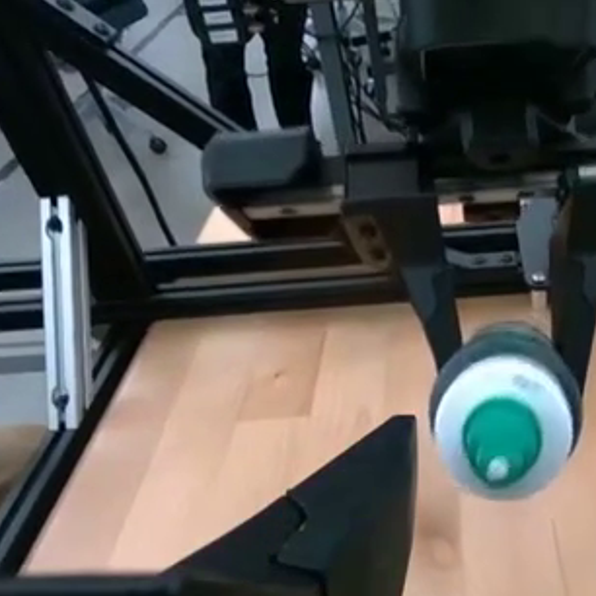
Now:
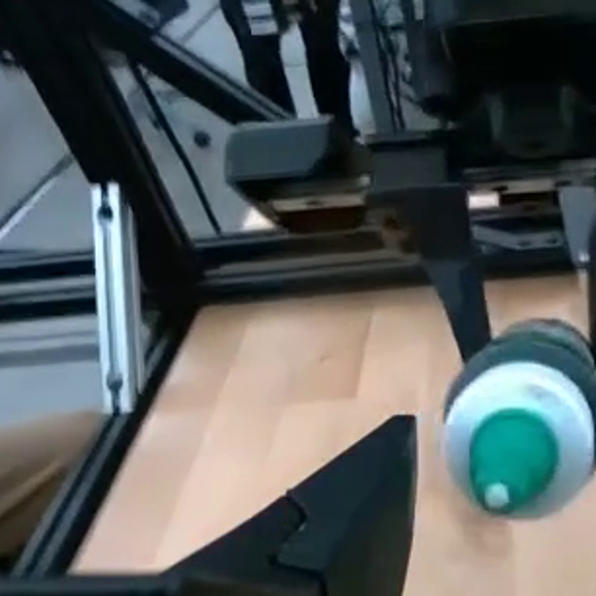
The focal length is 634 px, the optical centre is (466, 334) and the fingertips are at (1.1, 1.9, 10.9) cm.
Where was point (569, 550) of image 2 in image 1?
[517, 565]
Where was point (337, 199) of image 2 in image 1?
[310, 208]
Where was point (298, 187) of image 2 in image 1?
[273, 196]
